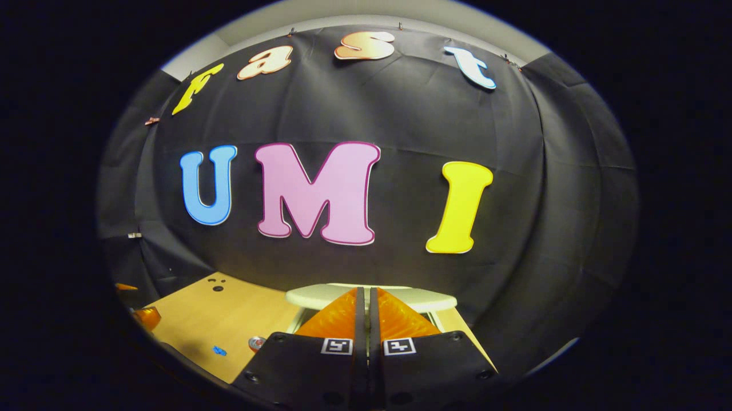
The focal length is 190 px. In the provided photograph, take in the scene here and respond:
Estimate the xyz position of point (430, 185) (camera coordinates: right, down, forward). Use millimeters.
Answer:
(169, -77, 453)

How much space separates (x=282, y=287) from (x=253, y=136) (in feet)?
2.044

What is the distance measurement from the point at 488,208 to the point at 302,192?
0.539m

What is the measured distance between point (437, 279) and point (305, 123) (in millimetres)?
673

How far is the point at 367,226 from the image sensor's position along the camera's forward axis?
1.606 feet

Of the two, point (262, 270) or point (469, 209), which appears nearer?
point (469, 209)

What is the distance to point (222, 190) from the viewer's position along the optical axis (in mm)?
462

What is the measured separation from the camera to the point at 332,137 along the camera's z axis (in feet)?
1.420

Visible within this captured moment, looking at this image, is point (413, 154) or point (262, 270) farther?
point (262, 270)

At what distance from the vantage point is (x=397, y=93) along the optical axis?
0.394 meters

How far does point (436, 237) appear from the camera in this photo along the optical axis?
491 mm

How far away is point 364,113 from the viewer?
41.5 cm

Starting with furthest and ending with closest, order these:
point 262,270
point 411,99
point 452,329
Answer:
point 262,270 > point 452,329 > point 411,99

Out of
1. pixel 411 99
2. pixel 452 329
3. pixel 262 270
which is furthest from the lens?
pixel 262 270

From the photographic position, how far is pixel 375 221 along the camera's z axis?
486 mm

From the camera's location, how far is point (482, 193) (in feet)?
1.469

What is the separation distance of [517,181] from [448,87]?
396 millimetres

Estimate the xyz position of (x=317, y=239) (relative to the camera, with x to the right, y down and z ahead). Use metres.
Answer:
(-0.141, 0.092, 0.508)

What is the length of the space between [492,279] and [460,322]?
21.9 centimetres

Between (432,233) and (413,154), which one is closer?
(413,154)

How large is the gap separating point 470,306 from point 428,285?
28.8 cm

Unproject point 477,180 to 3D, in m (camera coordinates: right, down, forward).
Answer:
(0.309, -0.097, 0.436)

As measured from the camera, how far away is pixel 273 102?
15.84 inches
